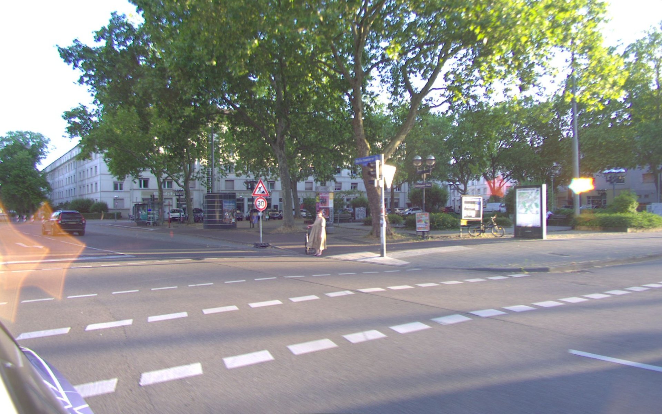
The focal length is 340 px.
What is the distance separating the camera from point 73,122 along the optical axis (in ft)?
91.4

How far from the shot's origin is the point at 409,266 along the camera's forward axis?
996 centimetres

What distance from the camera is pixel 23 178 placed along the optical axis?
64820mm

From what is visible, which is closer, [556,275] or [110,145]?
[556,275]

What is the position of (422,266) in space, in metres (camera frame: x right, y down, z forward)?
(2.77, 1.69, 9.88)

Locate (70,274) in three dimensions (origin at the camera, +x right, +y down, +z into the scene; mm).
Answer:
(-6487, 1689, 8731)

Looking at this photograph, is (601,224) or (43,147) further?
(43,147)

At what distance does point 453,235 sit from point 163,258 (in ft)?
44.0

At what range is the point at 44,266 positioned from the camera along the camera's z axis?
10139 mm

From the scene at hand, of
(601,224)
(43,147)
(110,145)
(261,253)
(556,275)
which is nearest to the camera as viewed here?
(556,275)

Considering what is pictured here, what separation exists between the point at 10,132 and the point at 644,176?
114994 millimetres

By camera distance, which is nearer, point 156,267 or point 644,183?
point 156,267

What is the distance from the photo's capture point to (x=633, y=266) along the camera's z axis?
31.2ft

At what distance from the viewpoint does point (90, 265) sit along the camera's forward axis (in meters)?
10.3

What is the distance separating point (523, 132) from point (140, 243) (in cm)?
5704

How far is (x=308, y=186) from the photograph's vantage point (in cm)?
6818

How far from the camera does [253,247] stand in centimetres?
1510

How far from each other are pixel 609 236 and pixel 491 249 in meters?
8.79

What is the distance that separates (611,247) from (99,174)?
2780 inches

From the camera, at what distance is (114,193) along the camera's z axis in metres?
62.0

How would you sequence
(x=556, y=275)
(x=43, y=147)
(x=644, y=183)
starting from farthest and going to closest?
1. (x=43, y=147)
2. (x=644, y=183)
3. (x=556, y=275)

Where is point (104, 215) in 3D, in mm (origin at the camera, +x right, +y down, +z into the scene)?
(-34966, 1548, 54359)

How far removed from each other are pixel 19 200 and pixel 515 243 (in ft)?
326
